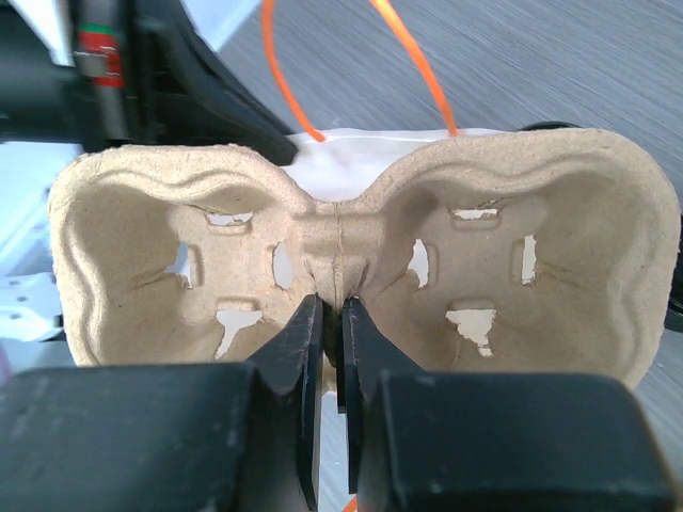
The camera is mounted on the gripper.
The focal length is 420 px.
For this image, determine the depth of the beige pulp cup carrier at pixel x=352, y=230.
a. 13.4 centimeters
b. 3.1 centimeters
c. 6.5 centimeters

a

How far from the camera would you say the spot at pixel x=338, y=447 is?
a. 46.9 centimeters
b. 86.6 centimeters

a

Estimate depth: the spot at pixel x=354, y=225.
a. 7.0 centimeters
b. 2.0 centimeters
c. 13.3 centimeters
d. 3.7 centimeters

c

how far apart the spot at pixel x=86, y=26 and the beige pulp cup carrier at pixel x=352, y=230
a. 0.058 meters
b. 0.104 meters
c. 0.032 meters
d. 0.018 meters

b

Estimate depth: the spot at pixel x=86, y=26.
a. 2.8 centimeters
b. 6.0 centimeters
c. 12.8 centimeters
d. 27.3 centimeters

c

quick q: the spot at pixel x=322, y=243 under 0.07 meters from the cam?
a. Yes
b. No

b

